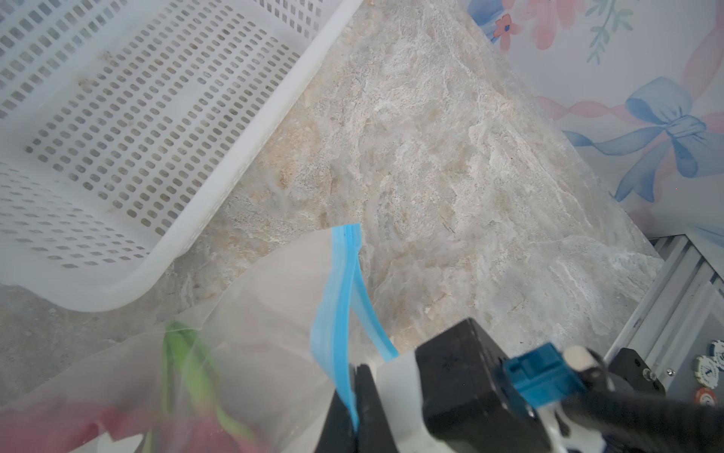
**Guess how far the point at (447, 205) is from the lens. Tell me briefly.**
Close to 32.2 cm.

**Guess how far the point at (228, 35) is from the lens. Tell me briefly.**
29.7 cm, roughly.

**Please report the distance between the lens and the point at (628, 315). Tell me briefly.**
34.6 cm, roughly.

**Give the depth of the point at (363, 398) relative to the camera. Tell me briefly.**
7.5 cm.

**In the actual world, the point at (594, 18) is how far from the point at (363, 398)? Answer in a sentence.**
The distance is about 50.1 cm.

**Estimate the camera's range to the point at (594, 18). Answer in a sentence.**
It's 33.0 cm away.

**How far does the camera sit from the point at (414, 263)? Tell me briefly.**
Roughly 30.1 cm.

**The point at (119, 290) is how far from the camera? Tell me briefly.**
15.3 cm, roughly.

